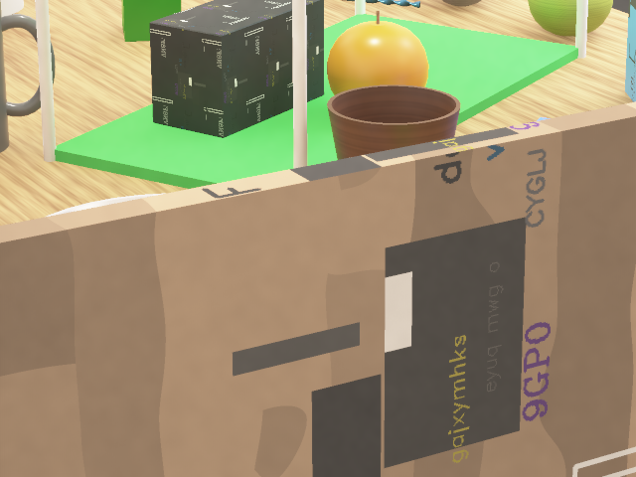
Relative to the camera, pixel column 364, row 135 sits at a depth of 137cm.
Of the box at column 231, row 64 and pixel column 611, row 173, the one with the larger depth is the box at column 231, row 64.
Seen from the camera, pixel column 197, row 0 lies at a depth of 196cm.
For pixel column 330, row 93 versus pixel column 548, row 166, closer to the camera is pixel column 548, row 166.
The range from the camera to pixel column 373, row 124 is 136cm.
